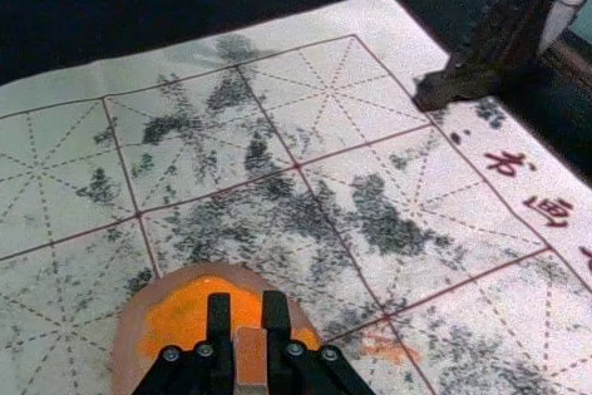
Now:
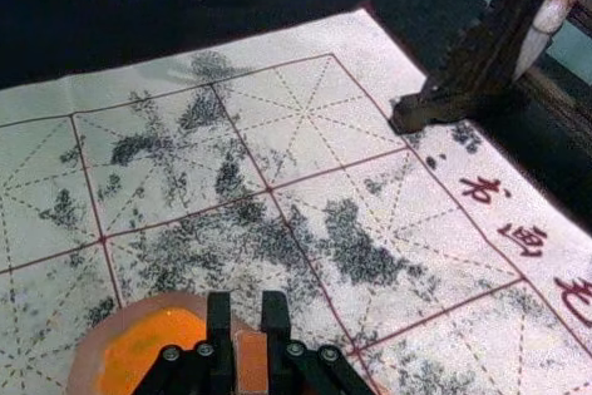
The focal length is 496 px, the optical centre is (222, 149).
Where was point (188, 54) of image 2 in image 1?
[213, 38]
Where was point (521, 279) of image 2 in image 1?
[547, 248]
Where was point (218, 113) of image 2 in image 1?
[245, 94]
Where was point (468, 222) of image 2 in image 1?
[493, 195]
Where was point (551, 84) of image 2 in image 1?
[576, 57]
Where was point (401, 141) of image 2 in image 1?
[425, 117]
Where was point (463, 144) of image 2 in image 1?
[487, 120]
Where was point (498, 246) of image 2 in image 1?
[524, 217]
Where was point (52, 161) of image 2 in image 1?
[86, 141]
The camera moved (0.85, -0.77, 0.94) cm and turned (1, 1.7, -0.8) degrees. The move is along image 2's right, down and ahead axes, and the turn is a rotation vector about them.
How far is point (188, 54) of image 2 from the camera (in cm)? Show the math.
In image 1: (213, 38)
Lens distortion: small
Corrected for the turn = (213, 38) rotated by (-1, -1.7, 0.8) degrees = (200, 47)
Parallax in x = 200 − 188 = 12 px
Pixels from centre = 200 − 222 = -22 px
Depth = (focal length × move right − pixels from centre × move ahead) / parallax = (496 × 0.85 − (-22) × 0.94) / 12 = (421.6 − (-20.68)) / 12 = 442.28 / 12 = 36.9 cm
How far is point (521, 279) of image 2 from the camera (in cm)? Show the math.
In image 1: (547, 248)
Lens distortion: small
Corrected for the turn = (547, 248) rotated by (-1, -1.7, 0.8) degrees = (526, 259)
Parallax in y = 259 − 279 = -20 px
Pixels from centre = 259 − 149 = 110 px
Depth = (focal length × move down − pixels from centre × move ahead) / parallax = (496 × (-0.77) − 110 × 0.94) / (-20) = (-381.92 − 103.4) / (-20) = -485.32 / (-20) = 24.3 cm
